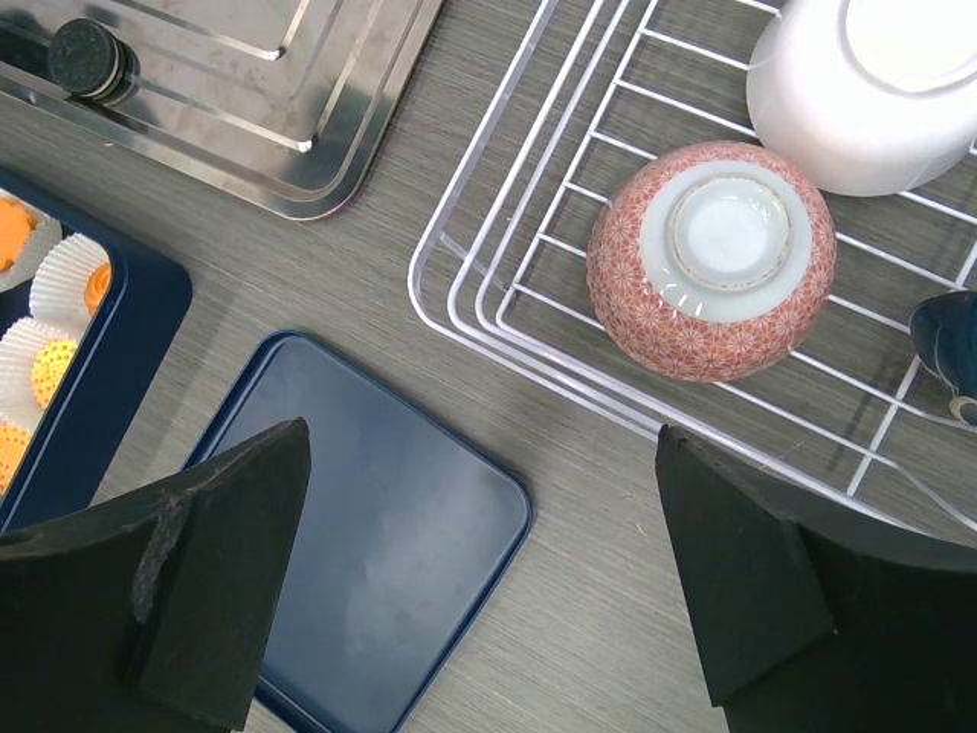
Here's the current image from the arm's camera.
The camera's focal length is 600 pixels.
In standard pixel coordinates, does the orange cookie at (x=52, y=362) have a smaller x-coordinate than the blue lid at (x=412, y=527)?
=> Yes.
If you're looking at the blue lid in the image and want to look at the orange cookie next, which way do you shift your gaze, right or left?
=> Left.
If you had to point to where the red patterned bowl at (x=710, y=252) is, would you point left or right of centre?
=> Right.
